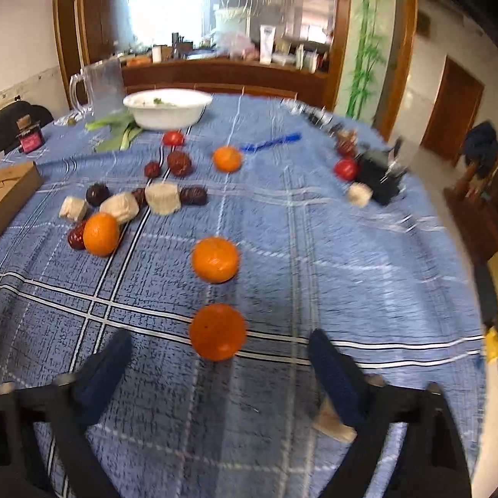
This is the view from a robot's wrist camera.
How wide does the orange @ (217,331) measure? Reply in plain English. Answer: 3.2 centimeters
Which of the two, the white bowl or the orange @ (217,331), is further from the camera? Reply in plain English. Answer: The white bowl, it's more distant.
